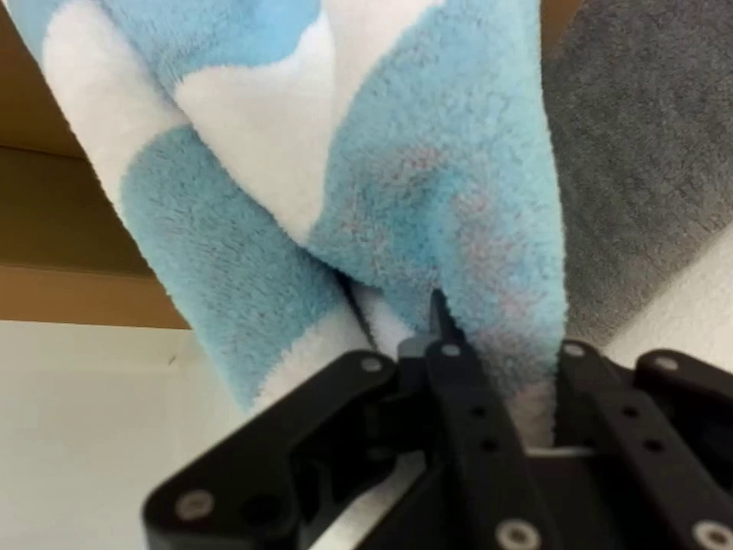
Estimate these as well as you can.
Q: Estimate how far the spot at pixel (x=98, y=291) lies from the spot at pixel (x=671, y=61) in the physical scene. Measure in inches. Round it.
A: 28 inches
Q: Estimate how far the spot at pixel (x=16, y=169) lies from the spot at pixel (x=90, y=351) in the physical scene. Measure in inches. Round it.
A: 43 inches
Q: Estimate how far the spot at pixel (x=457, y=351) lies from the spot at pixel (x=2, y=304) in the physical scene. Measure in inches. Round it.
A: 31 inches
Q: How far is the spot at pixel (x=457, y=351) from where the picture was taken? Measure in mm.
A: 128 millimeters
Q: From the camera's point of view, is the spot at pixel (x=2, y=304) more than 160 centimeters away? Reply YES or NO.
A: NO
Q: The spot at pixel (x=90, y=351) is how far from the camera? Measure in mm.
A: 1762 millimeters
